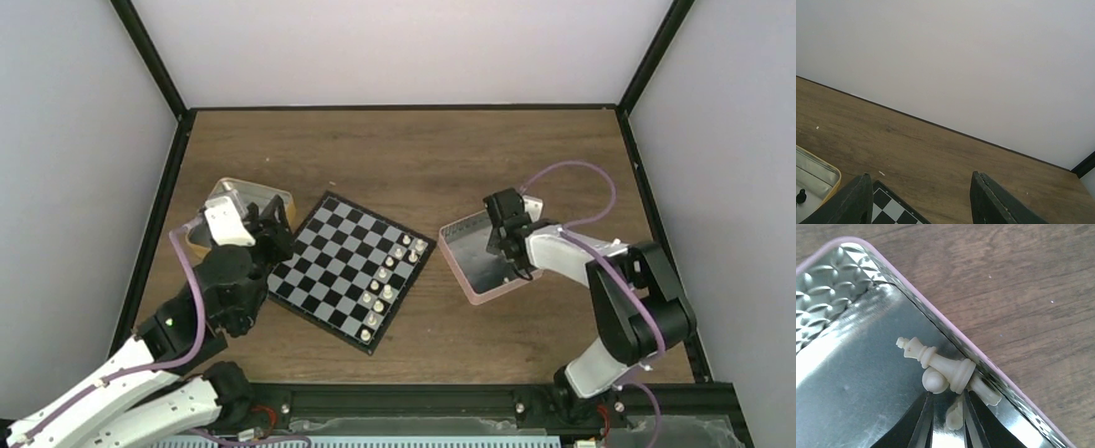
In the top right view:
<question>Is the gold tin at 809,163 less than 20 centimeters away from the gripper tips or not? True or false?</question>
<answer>False.</answer>
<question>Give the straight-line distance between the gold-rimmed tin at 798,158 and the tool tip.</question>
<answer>Measured from the fingertips, the gold-rimmed tin at 798,158 is 382 millimeters away.</answer>
